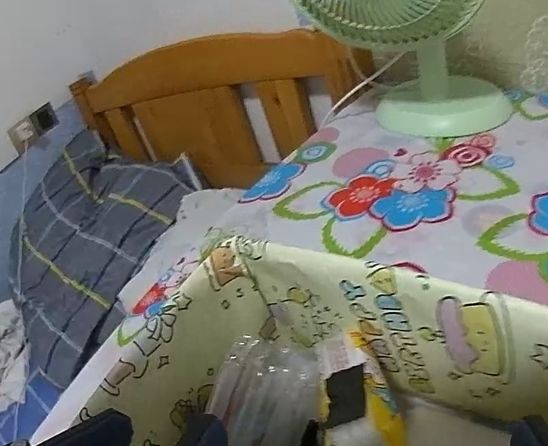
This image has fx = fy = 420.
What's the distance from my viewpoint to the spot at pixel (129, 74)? ~984 millimeters
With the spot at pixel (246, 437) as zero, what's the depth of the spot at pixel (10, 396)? ~668 millimeters
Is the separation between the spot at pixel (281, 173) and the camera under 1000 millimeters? yes
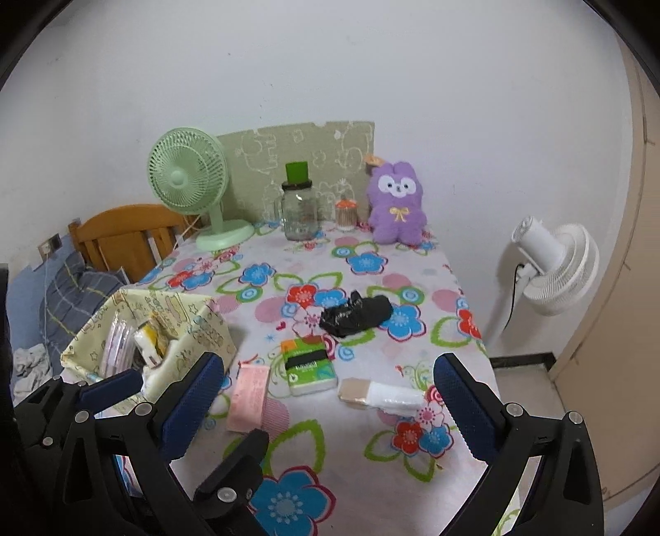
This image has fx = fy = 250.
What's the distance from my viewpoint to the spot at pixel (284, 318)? ~385 millimeters
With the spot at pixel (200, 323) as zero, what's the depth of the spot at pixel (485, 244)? ~442 millimeters
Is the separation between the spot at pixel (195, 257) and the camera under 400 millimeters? no
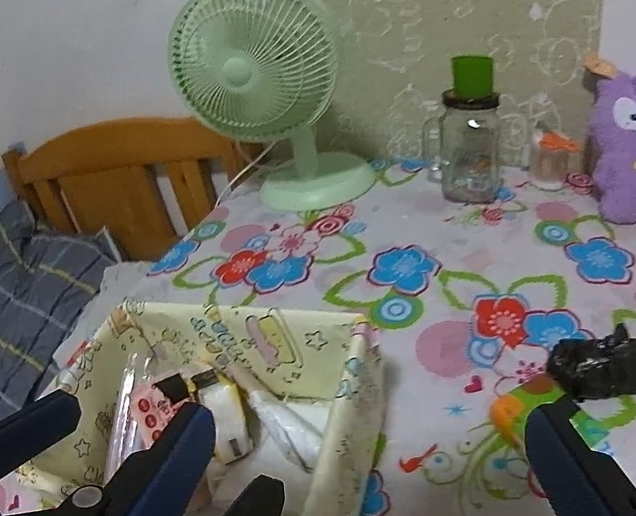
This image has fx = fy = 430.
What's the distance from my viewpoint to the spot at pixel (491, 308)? ~368 millimeters
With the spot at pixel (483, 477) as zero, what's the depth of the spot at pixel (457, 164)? ~260 millimeters
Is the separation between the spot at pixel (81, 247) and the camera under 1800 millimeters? yes
